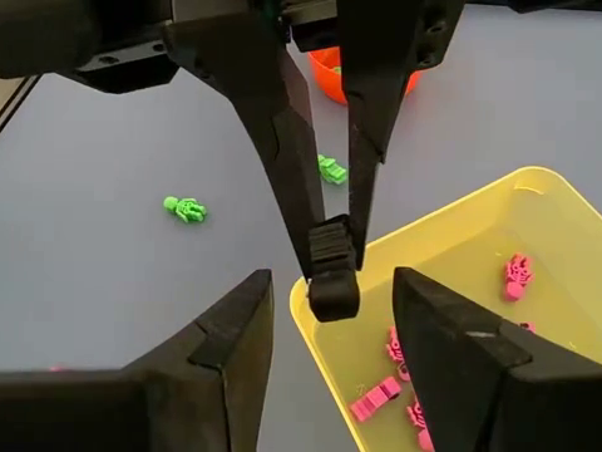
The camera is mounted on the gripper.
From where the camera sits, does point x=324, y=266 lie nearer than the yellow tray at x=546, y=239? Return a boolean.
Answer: True
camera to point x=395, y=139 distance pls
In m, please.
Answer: Roughly 0.357 m.
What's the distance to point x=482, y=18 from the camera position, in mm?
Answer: 426 mm, roughly.
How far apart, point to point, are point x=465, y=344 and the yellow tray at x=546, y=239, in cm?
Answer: 24.9 cm or so.
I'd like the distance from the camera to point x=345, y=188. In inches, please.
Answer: It's 13.2 in away.
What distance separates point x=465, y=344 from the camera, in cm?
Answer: The camera is 7.0 cm from point x=465, y=344.
